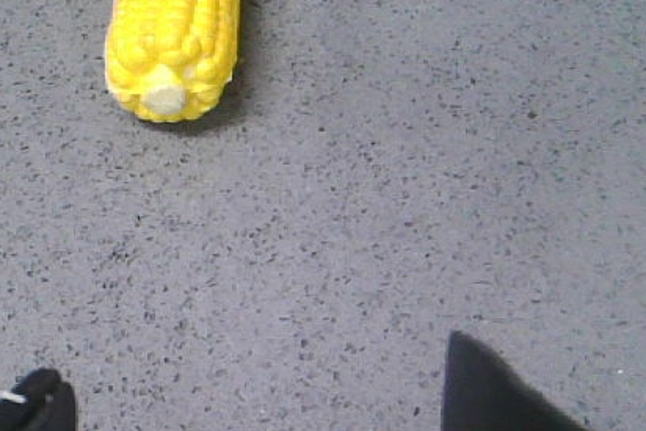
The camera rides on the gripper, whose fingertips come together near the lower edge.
Tell me the distance from the camera to the corn. Give it in centimetres. Digits only.
Answer: 27
am i left of the corn
Answer: no
